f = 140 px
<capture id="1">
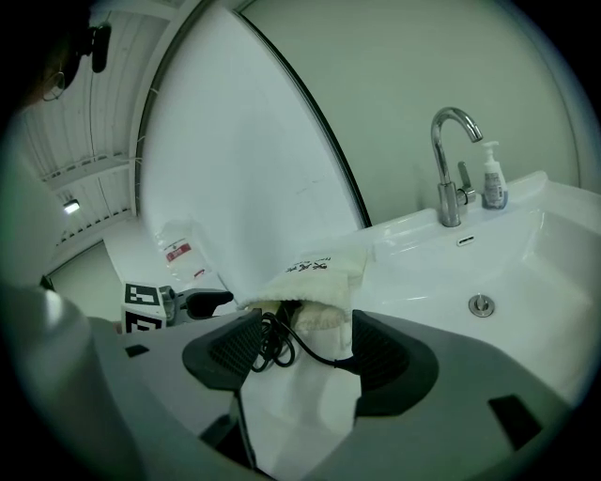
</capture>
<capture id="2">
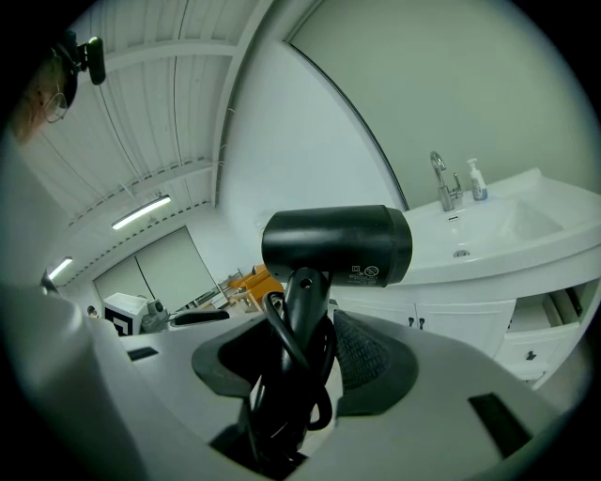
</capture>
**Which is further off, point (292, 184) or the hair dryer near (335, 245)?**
It's point (292, 184).

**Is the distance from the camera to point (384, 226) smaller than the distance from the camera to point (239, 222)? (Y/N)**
Y

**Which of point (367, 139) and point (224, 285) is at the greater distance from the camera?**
Point (224, 285) sits farther back.

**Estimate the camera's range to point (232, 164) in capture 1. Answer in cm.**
It's 53.7 centimeters away.

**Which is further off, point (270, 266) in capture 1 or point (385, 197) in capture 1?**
Point (270, 266) in capture 1, by depth.

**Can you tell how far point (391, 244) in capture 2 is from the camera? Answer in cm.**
9.8 centimeters.

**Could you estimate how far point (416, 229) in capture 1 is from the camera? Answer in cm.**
Approximately 32.8 centimeters.

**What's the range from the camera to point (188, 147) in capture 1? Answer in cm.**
Around 62.8 centimeters.

